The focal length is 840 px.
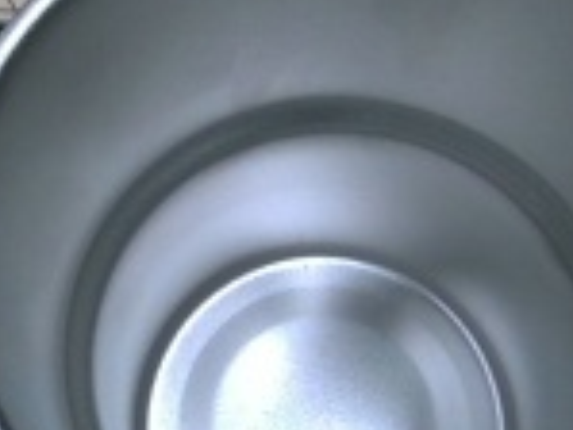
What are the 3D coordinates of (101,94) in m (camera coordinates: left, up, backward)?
(0.018, 0.012, -0.082)

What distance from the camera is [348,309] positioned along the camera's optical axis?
0.126m

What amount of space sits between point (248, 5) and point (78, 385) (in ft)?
0.145

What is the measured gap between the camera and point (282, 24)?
91 mm

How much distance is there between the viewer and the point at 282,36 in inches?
3.62

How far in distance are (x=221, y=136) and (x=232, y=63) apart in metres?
0.011

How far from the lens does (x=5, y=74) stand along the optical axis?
0.225 ft

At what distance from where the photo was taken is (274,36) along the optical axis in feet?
0.301

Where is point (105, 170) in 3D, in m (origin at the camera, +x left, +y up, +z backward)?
(0.019, 0.005, -0.089)

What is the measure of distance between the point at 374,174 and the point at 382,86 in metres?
0.016

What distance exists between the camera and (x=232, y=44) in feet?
0.297

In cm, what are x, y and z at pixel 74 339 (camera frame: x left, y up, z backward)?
(2.3, -1.3, -8.9)

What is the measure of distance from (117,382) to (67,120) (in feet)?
0.118

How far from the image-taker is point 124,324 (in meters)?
0.102

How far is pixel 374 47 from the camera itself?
0.311ft

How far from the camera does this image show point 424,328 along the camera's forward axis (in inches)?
4.83

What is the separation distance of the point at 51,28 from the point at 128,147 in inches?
0.83

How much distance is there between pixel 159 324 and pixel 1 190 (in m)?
0.045
